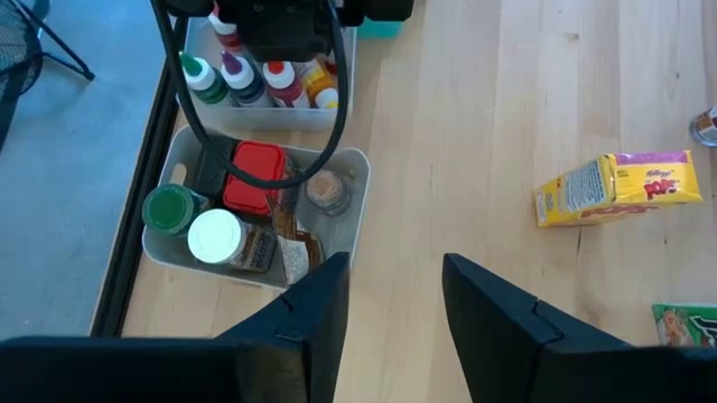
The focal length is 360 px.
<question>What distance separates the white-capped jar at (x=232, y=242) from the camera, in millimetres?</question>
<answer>roughly 292 millimetres</answer>
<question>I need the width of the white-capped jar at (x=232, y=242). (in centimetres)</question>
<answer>roughly 3.9 centimetres</answer>
